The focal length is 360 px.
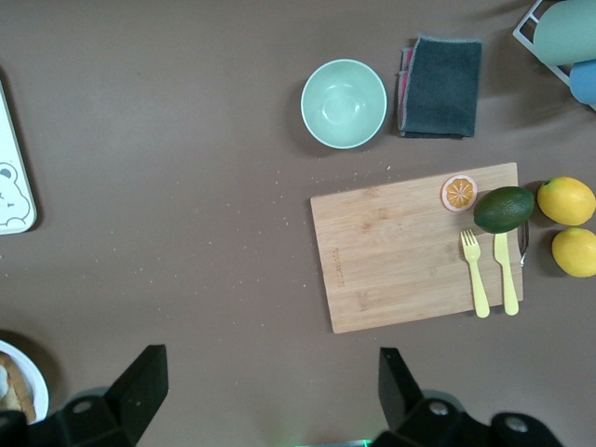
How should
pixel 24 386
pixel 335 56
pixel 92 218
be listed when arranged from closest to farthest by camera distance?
pixel 335 56 → pixel 92 218 → pixel 24 386

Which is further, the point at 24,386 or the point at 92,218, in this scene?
the point at 24,386

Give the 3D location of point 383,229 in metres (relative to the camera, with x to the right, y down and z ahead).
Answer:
(0.133, 0.007, 0.580)

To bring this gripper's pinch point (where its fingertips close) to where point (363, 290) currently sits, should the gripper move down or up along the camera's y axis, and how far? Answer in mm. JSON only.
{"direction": "down", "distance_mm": 49}

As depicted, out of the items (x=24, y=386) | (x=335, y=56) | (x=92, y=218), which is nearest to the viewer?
(x=335, y=56)

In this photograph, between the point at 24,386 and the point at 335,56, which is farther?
the point at 24,386

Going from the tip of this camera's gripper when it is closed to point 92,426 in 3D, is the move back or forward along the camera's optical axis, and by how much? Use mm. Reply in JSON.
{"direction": "back", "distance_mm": 67}

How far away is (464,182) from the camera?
562 millimetres

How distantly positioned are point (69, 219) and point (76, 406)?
577 mm

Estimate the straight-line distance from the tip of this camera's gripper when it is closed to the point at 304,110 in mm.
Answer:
420

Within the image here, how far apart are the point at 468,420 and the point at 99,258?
627 millimetres

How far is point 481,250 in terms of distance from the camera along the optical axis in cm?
58.9

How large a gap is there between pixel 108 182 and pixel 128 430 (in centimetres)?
53.9

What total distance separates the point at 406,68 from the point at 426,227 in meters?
0.25

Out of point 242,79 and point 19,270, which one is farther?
point 19,270

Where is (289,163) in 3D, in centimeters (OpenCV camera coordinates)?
(-1.8, -9.7, 57.0)

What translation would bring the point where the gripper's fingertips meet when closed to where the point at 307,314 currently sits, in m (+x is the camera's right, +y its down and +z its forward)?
(0.024, 0.094, 0.459)

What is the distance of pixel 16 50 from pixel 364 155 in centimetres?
54.5

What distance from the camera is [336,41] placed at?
0.53 m

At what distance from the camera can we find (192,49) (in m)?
0.53

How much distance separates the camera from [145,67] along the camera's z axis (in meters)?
0.54

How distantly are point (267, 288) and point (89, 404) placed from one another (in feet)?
1.67

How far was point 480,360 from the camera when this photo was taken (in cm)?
64.4

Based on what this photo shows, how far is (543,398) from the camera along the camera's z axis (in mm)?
661

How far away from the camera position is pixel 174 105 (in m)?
0.55

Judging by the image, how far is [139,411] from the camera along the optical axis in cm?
12.3

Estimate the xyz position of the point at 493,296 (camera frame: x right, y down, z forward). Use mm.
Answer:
(327, 121, 607)
